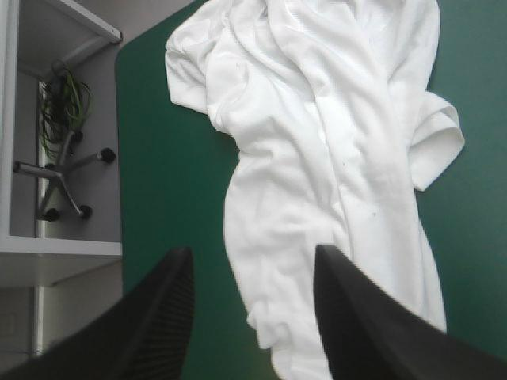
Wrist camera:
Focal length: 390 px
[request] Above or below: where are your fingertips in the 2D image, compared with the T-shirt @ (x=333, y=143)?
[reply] below
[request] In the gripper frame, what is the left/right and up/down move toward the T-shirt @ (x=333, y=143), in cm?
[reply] 8.4 centimeters right and 4.1 centimeters down
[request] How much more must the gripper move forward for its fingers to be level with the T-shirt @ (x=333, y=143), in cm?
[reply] 27.4 centimeters
